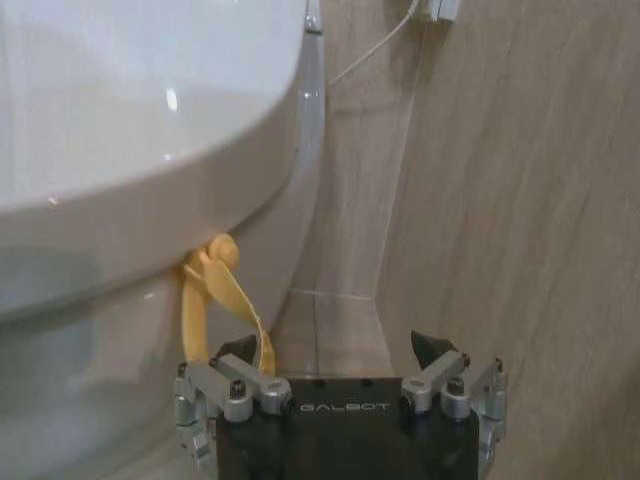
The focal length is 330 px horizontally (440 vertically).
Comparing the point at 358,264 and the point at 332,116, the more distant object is the point at 358,264.
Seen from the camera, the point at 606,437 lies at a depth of 26.9 cm.
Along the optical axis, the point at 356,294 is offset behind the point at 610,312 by 65.4 cm.
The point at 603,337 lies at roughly 27.6 cm from the camera.
